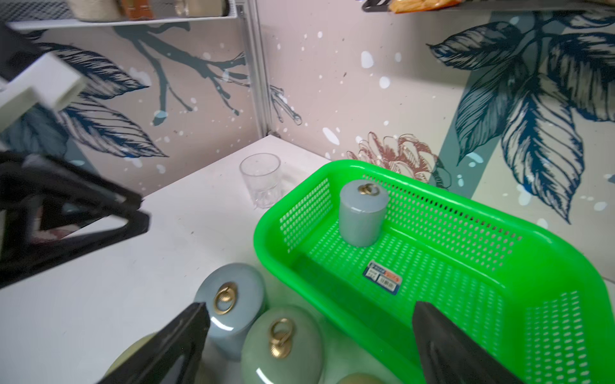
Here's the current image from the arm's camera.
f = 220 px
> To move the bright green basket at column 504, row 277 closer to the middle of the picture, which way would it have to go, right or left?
Left
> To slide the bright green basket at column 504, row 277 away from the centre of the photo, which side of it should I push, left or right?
Left
